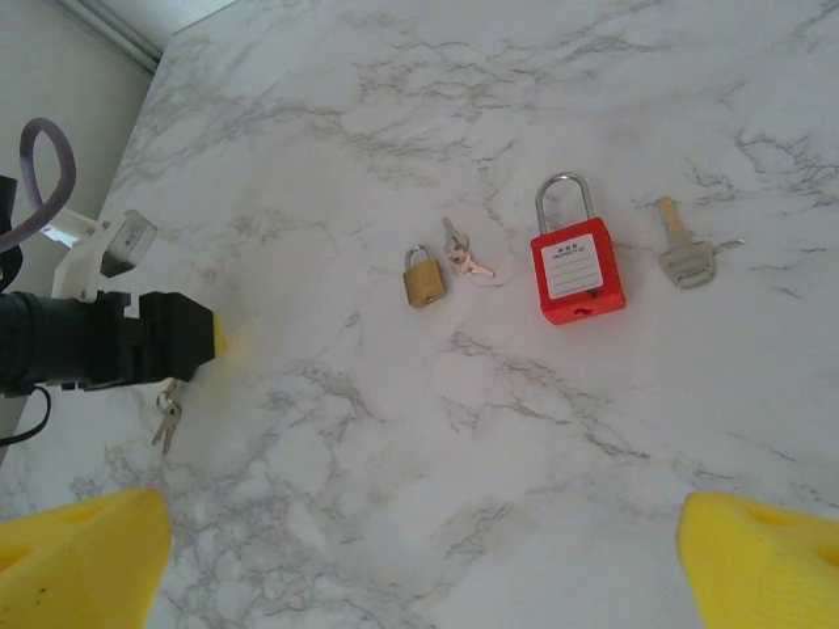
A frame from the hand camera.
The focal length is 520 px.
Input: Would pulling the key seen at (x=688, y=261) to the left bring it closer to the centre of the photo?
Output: yes
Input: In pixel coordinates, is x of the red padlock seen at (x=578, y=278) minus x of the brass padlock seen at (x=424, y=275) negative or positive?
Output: positive
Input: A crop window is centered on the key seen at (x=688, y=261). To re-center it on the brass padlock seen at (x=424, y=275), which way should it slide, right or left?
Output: left
